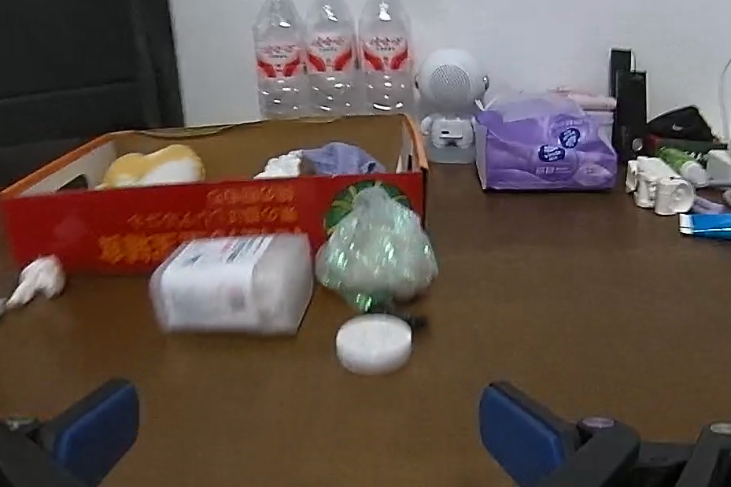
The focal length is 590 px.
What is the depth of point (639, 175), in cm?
47.8
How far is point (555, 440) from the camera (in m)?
0.097
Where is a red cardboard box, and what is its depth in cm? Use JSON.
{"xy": [90, 219], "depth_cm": 40.3}
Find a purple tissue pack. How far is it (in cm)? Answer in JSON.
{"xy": [543, 148], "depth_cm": 51.3}
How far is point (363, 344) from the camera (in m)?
0.300
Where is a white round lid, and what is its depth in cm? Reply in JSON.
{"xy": [374, 344], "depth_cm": 29.7}
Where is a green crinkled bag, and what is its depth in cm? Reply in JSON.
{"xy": [378, 254], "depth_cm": 33.3}
